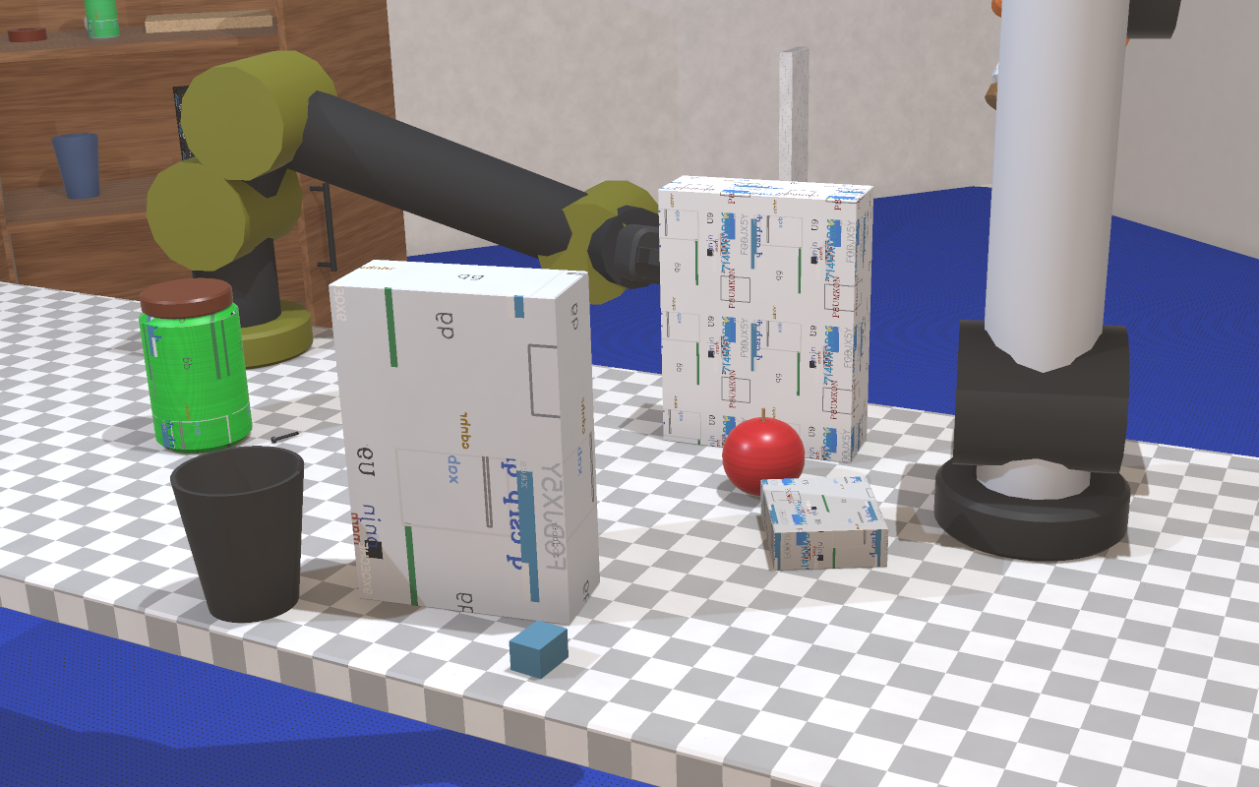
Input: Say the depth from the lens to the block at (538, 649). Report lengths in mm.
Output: Roughly 886 mm from the viewpoint.
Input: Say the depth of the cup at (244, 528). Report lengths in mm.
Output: Approximately 938 mm.
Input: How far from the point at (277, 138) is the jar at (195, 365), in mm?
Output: Roughly 254 mm.
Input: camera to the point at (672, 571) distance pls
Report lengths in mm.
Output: 1022 mm, roughly.
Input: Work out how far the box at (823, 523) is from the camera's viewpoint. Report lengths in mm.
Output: The camera is 1017 mm from the box at (823, 523).
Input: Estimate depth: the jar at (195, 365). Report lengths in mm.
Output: It's 1220 mm away.
